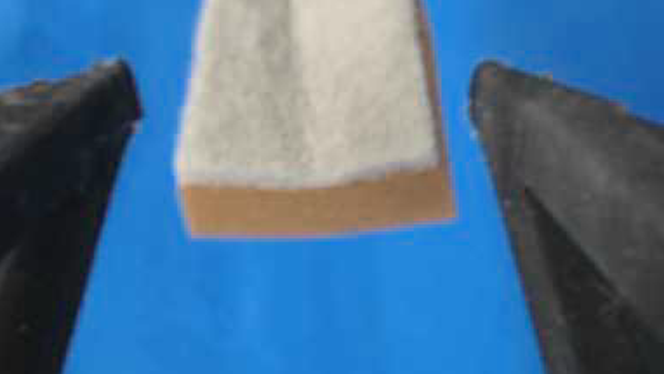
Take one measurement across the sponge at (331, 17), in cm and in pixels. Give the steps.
Actual size ~ 4.9 cm
Edge pixels: (197, 36), (421, 5)
Size in pixels = sqrt((421 - 197)**2 + (36 - 5)**2) = 226 px
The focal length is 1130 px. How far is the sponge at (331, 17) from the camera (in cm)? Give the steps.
Distance = focal length * actual size / size in pixels = 1130 * 4.9 / 226 = 24.5 cm
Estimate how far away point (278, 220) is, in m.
0.23
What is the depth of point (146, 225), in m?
0.37
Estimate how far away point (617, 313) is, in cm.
12.7
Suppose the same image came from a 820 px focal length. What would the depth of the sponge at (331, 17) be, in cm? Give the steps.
Distance = focal length * actual size / size in pixels = 820 * 4.9 / 226 = 17.8 cm
